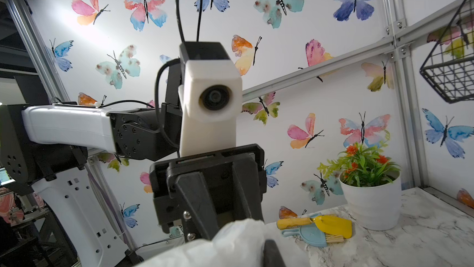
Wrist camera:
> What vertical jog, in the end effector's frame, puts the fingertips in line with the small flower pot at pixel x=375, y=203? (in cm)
Down by 19.4 centimeters.
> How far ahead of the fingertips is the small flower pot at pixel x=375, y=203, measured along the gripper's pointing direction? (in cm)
24.7 centimeters.
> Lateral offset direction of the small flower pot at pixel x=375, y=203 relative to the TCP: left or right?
Right.
